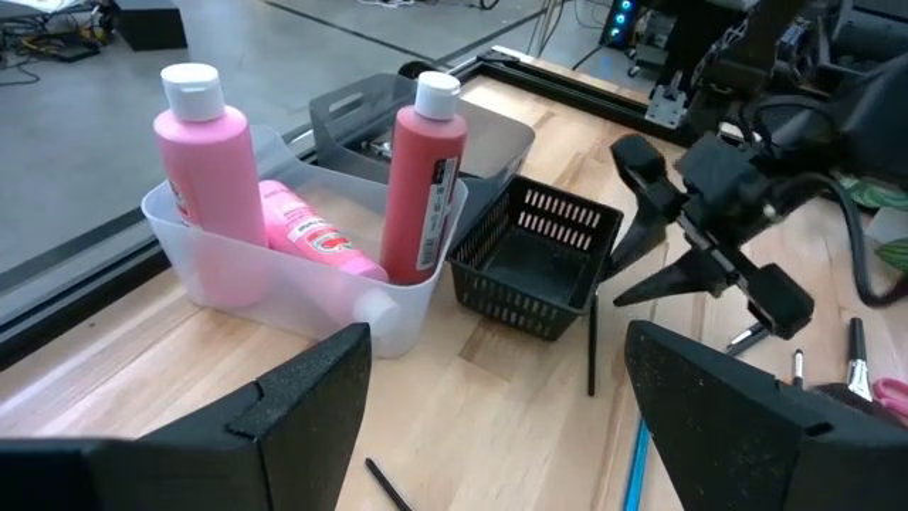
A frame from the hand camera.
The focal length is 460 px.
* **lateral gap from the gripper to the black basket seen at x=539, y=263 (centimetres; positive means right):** 7
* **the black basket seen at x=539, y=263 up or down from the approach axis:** down
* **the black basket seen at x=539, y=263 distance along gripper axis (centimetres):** 31
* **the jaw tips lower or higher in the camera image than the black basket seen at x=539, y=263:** lower
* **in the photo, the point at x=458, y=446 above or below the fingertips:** below
